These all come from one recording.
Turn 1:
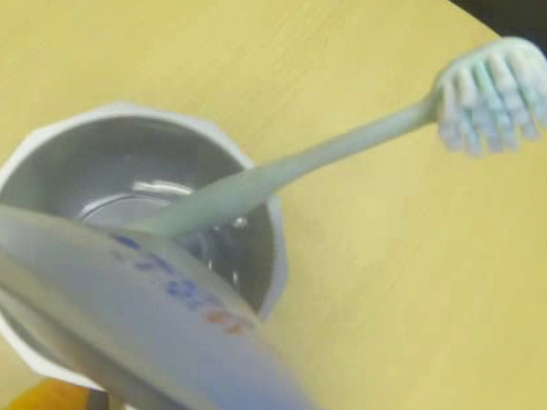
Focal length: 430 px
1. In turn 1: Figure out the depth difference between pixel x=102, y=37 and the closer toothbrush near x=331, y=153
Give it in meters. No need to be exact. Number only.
0.17
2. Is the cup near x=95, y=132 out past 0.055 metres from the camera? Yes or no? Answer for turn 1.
yes
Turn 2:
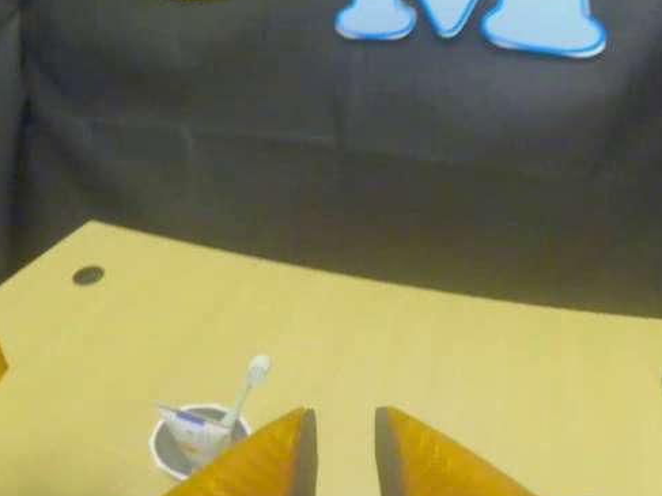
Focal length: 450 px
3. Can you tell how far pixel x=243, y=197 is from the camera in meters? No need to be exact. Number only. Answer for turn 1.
0.10
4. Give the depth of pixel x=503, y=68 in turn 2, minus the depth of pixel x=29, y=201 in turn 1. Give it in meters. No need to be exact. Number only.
0.39
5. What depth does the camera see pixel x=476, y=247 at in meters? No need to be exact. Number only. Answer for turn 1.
0.27
